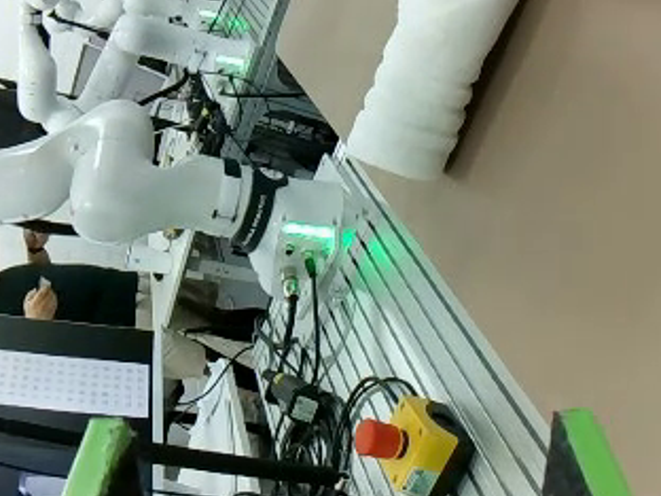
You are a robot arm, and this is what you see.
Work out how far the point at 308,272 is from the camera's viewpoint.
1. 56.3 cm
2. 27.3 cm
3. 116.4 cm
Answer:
3
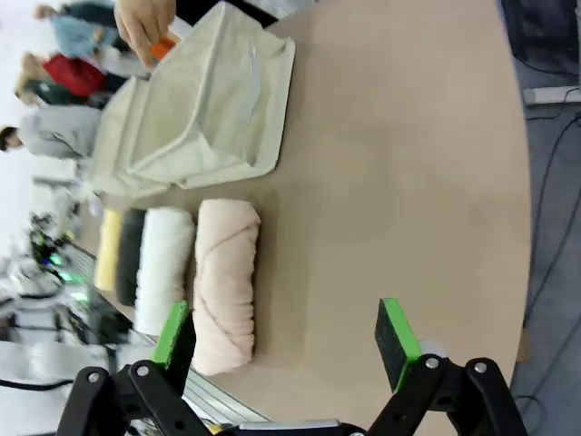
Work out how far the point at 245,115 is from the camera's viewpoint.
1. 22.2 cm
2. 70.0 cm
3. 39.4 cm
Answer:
3
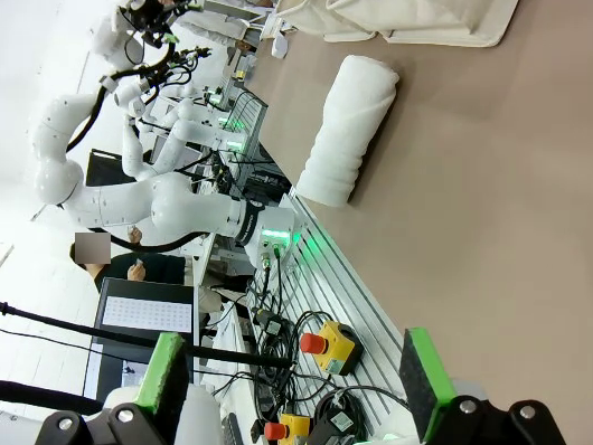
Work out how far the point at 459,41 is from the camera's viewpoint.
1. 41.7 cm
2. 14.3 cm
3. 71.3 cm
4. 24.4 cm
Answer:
1
